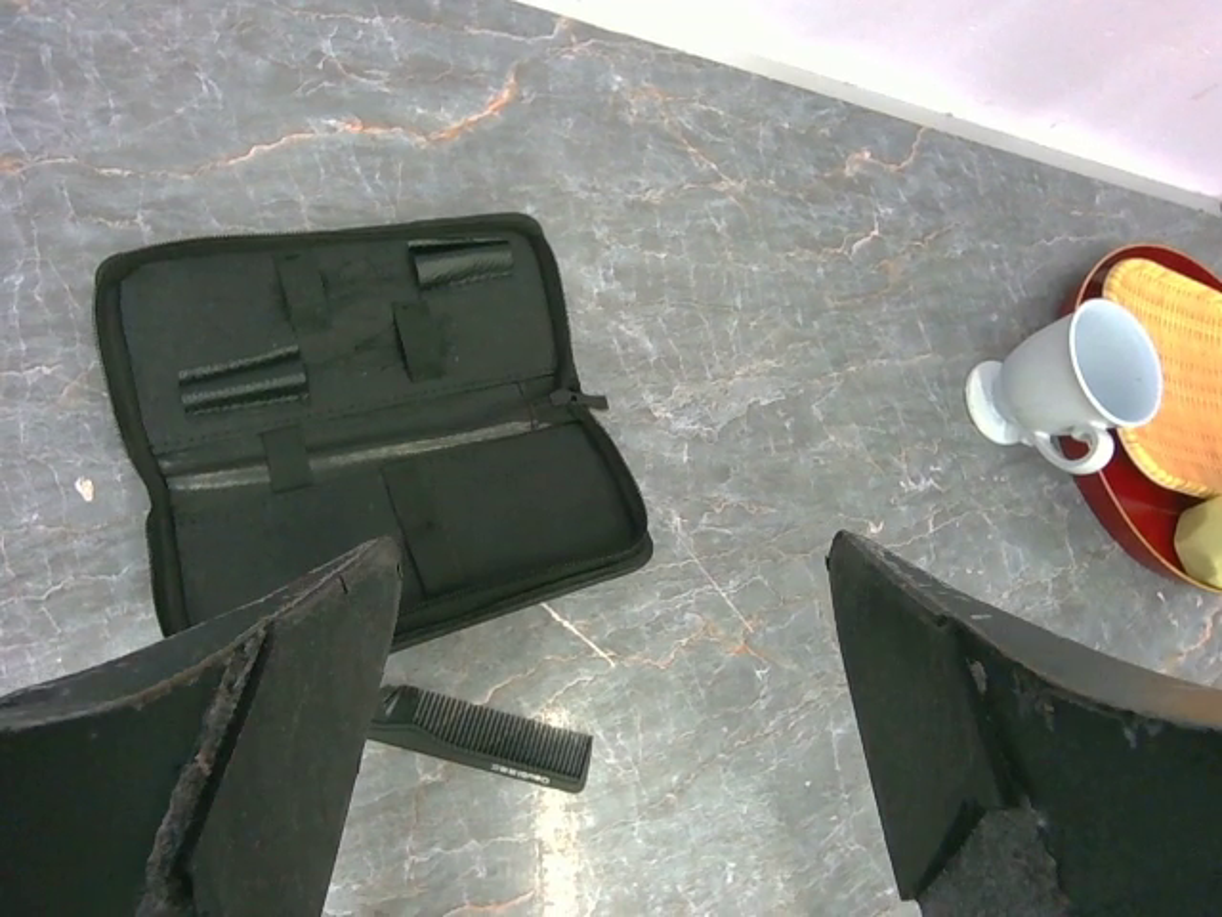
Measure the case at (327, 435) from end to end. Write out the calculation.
Actual size ~ 21.5 cm
Endpoints: (143, 476), (577, 380)
Size in pixels = sqrt((577 - 143)**2 + (476 - 380)**2) = 444 px
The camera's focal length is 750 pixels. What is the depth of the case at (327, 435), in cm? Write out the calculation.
Distance = focal length * actual size / size in pixels = 750 * 21.5 / 444 = 36.3 cm
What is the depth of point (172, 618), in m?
0.30
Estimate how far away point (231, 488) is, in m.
0.34
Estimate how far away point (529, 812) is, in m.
0.37
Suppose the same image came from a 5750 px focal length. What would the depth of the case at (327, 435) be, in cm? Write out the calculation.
Distance = focal length * actual size / size in pixels = 5750 * 21.5 / 444 = 278.4 cm
